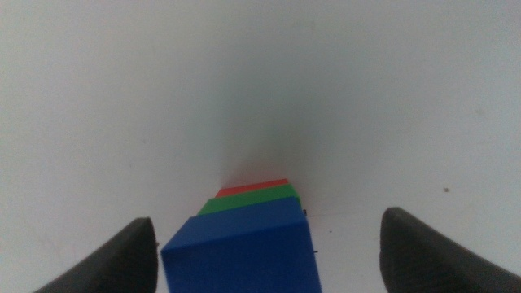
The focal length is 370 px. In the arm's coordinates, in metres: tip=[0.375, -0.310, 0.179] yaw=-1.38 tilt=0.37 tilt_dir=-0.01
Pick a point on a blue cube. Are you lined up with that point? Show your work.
Blue cube: pixel (240, 252)
Going straight down, the gripper lands at: (253, 192)
Gap right in the image ~ -0.010 m
Gap up in the image ~ -0.015 m
Image right, in the arm's axes = (cos(yaw), sin(yaw)) = (cos(-1.38), sin(-1.38)) = (0.190, -0.982)
Image up, in the arm's axes = (-sin(yaw), cos(yaw)) = (0.982, 0.190)
Move = gap right * image right + gap up * image up = -0.010 * (0.190, -0.982) + (-0.015) * (0.982, 0.190) = (-0.017, 0.007) m
New position = tip + move = (0.375, -0.310) + (-0.017, 0.007) = (0.358, -0.303) m
Distance to move = sqrt((-0.017)**2 + 0.007**2) = 0.018 m
Lined up (within 0.02 m)? 0.018 < 0.02, so yes
